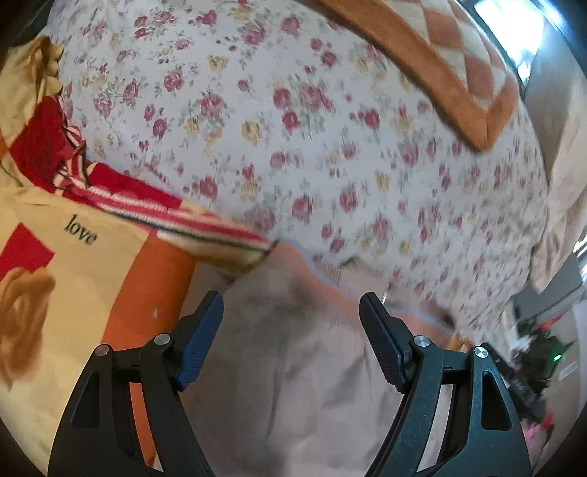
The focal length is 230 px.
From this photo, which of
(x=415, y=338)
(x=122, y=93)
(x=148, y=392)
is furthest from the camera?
(x=122, y=93)

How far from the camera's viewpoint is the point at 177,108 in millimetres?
199

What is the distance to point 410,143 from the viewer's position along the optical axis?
0.845ft

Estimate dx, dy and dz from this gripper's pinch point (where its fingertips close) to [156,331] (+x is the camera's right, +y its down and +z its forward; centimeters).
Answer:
(-11.7, 4.4, 3.0)

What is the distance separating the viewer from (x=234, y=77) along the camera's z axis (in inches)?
8.00

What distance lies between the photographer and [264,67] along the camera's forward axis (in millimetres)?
205

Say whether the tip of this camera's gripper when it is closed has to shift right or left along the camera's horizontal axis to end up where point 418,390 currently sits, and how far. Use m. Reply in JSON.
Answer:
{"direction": "right", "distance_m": 0.039}

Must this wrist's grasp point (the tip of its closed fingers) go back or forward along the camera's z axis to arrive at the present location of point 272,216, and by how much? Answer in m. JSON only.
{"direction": "forward", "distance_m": 0.132}

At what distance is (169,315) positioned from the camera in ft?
0.581

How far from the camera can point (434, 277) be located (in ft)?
1.140

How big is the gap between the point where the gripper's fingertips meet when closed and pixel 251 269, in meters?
0.135

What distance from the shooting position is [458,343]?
0.422 m

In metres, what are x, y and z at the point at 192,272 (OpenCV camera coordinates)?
(-0.103, 0.034, 0.219)

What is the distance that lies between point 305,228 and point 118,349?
239 mm

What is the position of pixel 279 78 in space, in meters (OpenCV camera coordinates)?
(-0.013, -0.186, 0.211)

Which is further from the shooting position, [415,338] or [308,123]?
[308,123]

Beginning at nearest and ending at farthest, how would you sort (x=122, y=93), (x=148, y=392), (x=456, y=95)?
(x=148, y=392), (x=122, y=93), (x=456, y=95)

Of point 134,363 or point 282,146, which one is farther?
point 282,146

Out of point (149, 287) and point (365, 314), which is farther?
point (149, 287)

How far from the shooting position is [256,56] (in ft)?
0.651

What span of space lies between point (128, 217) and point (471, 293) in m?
0.654

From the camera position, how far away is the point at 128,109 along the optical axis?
0.182 meters

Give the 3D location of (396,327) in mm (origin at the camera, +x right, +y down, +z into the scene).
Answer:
(45, 37, 84)

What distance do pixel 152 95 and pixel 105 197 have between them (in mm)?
129

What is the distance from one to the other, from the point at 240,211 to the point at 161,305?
0.136m

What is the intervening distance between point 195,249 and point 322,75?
0.250m

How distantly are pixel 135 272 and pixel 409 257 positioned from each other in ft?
1.184
